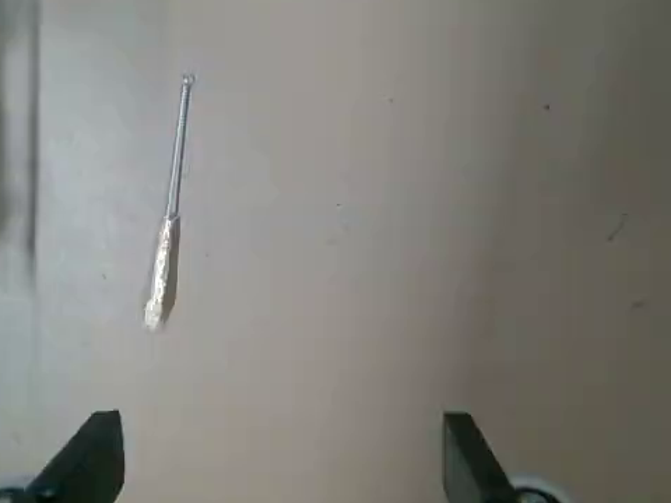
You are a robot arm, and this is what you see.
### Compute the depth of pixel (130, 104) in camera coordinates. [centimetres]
38.8 cm, roughly.

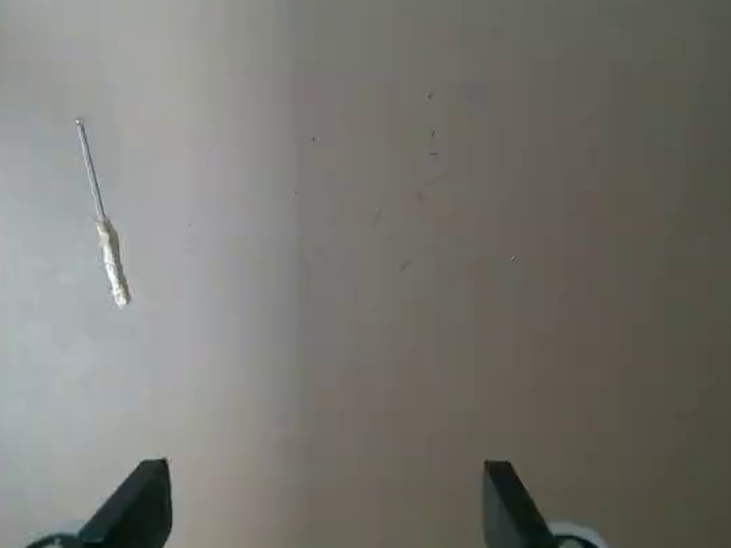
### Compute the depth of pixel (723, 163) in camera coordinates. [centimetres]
52.0 cm, roughly.

